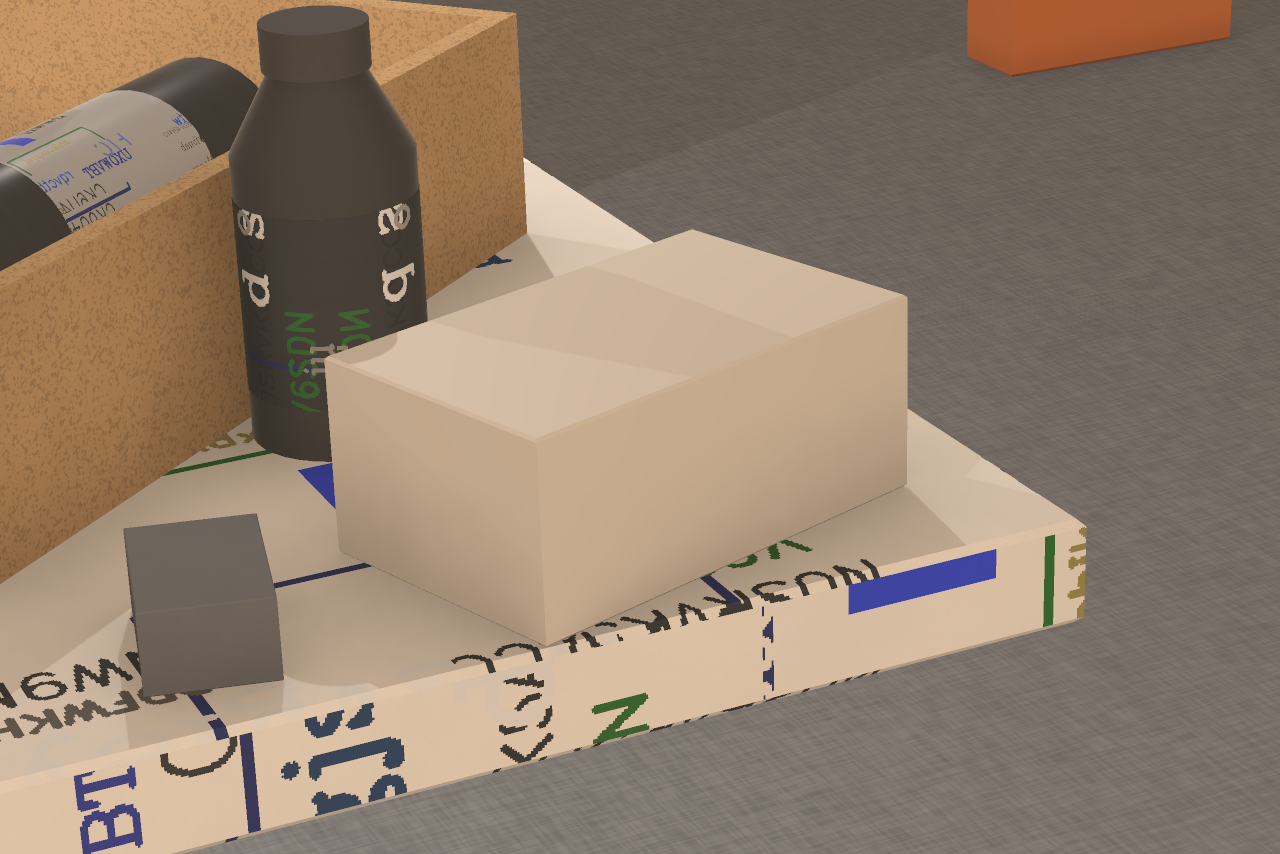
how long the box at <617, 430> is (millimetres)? ~156 millimeters
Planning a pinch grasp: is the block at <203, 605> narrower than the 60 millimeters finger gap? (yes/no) Yes
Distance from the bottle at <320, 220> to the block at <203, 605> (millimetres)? ~143 millimeters
